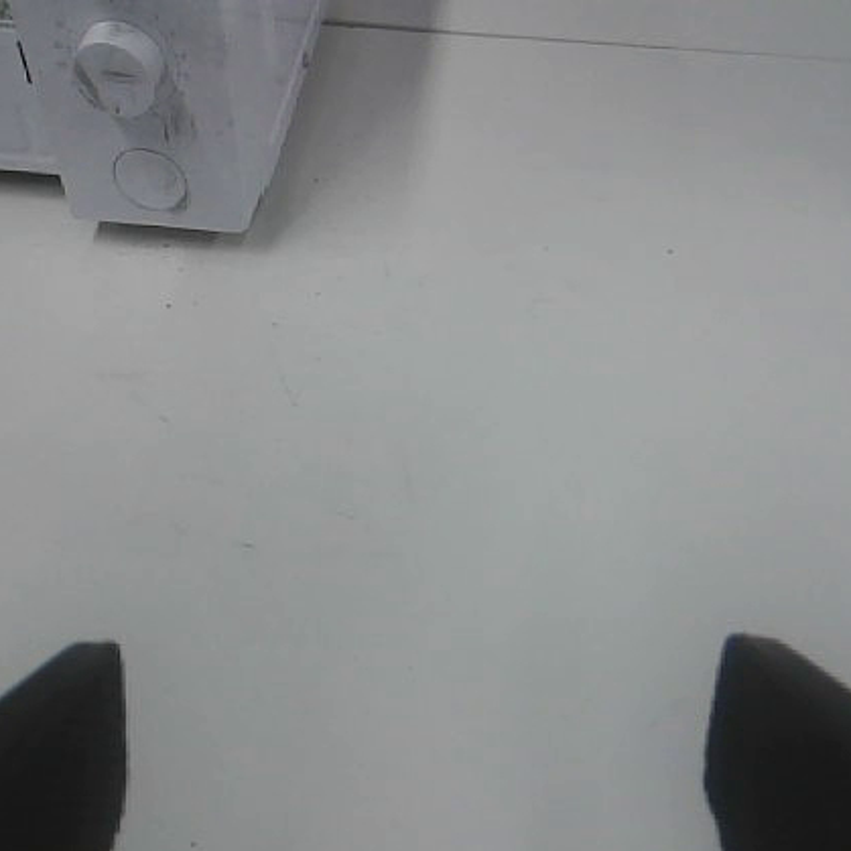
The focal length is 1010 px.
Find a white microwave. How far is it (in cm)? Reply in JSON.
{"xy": [226, 122], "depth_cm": 47.3}
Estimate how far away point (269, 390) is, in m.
0.477
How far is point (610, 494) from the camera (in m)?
0.445
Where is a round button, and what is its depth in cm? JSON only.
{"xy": [149, 181], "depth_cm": 50.3}
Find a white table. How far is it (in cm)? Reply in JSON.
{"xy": [541, 407], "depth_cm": 47.6}
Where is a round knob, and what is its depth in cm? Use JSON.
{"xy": [118, 68], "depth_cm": 43.8}
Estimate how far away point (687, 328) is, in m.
0.515
